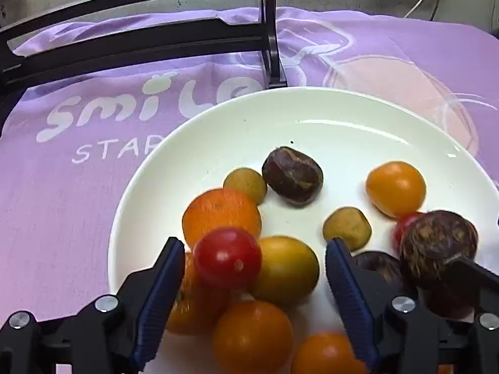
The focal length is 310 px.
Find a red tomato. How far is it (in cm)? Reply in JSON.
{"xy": [227, 256], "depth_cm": 11.9}
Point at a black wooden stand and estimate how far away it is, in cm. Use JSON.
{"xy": [128, 48], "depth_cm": 29.6}
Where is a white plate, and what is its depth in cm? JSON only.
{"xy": [339, 118], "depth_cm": 24.6}
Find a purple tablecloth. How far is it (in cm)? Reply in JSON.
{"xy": [6, 199], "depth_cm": 21.1}
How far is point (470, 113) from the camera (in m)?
0.261
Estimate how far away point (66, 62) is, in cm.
29.3
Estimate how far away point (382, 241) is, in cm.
18.4
